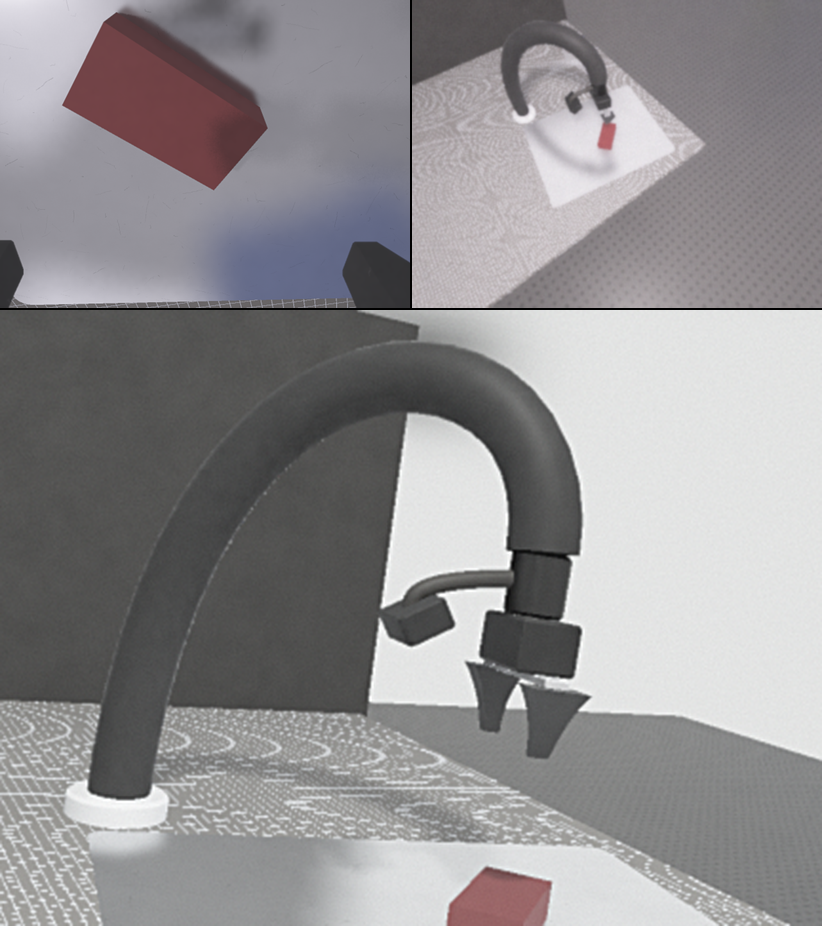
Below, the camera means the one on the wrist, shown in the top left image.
> Compute the norm of the vector from the block at pixel (163, 103) to the spot at (276, 157). Give it in cm. Digits only.
9.9
> What is the distance between the camera and the block at pixel (163, 103) (cm)? Digits only.
19.6
> Which sits closer to the camera, the spot at (175, 7) or the spot at (98, 226), in this frame?
spot at (175, 7)
> Is it the case that the spot at (88, 235) lies farther from the camera than the spot at (204, 306)?
No.
> how far the spot at (179, 162) from the spot at (355, 231)
Give it in cm. Digits only.
16.8
> How far into the scene is the spot at (179, 162), counting from the camera (cm)? Digits only.
21.6
> What depth would a depth sensor at the camera report for the spot at (276, 157) (cm)? Digits only.
25.2
